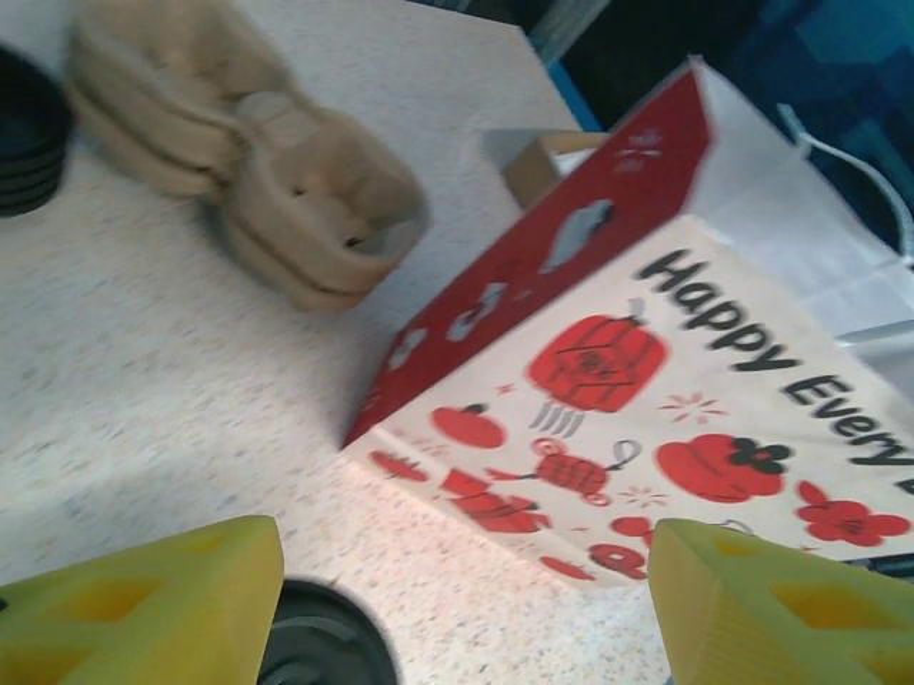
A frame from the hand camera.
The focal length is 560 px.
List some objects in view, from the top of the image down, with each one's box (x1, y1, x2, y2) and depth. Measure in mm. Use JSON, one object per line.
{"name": "brown cardboard cup carrier", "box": [69, 0, 428, 308], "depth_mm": 280}
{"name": "black round lid", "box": [0, 46, 74, 215], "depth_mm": 287}
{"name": "red white paper bag", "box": [346, 64, 914, 585], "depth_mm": 218}
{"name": "small cardboard box", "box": [503, 131, 607, 211], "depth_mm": 553}
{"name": "black round lid", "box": [257, 579, 397, 685], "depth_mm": 186}

